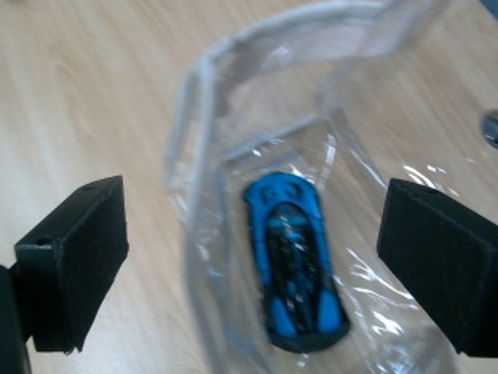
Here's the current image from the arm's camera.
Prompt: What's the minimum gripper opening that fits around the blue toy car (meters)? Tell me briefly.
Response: About 0.064 metres.

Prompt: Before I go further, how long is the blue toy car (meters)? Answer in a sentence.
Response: My estimate is 0.151 metres.

